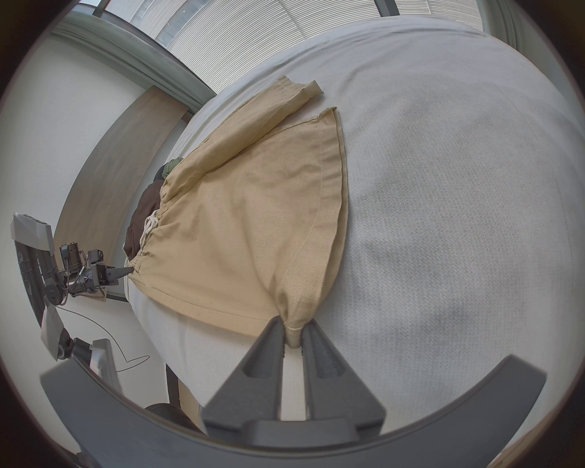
The surface at (183, 303) — depth, in centimeters? Answer in JSON.
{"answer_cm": 15.9}

The surface at (409, 128) — depth, in centimeters? Answer in JSON.
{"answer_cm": 10.5}

The surface at (376, 284) — depth, in centimeters? Answer in JSON.
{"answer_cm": 9.0}

The surface at (191, 166) — depth, in centimeters? Answer in JSON.
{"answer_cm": 25.1}

The surface at (278, 168) — depth, in centimeters? Answer in JSON.
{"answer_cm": 16.3}

The surface at (300, 205) — depth, in centimeters? Answer in JSON.
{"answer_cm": 13.3}

Please give distance of the surface at (278, 168) from the surface at (391, 326). (Unit: centimeters) Answer in JSON.
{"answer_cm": 17.0}

Let me know the depth of the surface at (391, 326). (Unit: centimeters) Answer in JSON.
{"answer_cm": 7.7}

